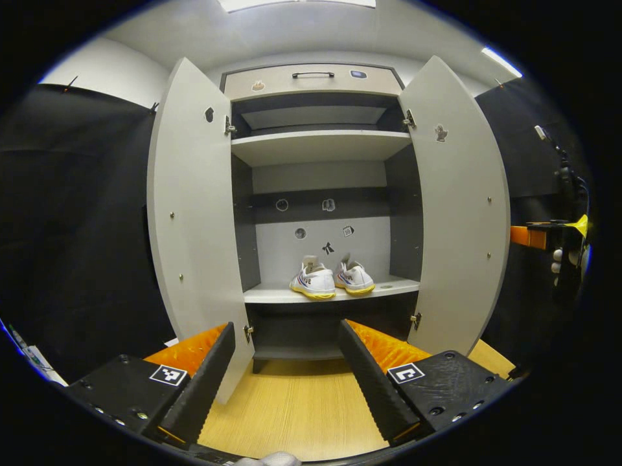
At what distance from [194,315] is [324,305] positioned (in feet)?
2.118

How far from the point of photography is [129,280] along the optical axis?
0.639m

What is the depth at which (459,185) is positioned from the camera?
30.0cm

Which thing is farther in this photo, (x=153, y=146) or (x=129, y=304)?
(x=129, y=304)

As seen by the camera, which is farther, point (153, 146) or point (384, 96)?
point (384, 96)

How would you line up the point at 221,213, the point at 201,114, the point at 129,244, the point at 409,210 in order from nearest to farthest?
1. the point at 201,114
2. the point at 221,213
3. the point at 409,210
4. the point at 129,244

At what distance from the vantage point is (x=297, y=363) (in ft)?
1.948

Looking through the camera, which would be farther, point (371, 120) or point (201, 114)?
point (371, 120)

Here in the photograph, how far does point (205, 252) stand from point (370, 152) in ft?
1.816

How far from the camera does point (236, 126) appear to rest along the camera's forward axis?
1.521ft

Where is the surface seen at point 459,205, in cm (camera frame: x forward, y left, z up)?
(31.1, -27.9, 5.8)

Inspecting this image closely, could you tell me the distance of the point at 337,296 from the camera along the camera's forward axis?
1.508ft

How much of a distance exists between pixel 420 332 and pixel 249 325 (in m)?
0.463

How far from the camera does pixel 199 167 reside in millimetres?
292

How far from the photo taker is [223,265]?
379 millimetres

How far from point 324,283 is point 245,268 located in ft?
0.831

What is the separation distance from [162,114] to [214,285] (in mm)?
325

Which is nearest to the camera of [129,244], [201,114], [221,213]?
[201,114]

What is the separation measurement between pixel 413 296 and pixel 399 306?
0.118 meters

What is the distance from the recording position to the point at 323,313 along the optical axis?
2.694ft

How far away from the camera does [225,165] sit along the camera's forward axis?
397 mm

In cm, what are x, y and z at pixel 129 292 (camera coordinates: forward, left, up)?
(62.4, 80.6, -30.4)

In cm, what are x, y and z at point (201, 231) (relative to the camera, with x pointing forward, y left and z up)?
(30.2, 17.6, 0.4)
